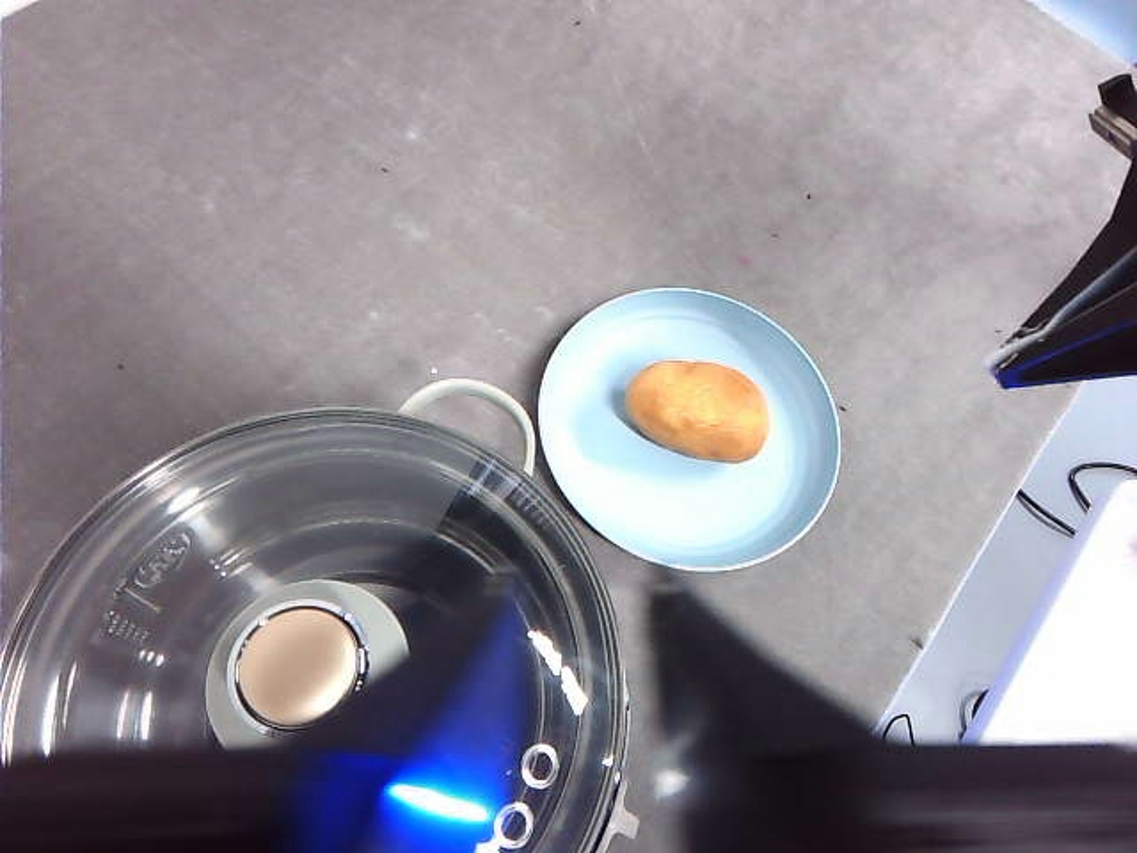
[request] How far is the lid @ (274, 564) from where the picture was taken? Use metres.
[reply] 0.371 m
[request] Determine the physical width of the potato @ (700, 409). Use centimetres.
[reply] 5.7 cm
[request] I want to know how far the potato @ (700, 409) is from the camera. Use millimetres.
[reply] 482 mm
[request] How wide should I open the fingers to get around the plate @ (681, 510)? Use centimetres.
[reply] 19.6 cm
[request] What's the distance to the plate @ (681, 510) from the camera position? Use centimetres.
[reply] 50.9 cm
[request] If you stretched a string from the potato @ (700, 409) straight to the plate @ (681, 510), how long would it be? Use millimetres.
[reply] 70 mm
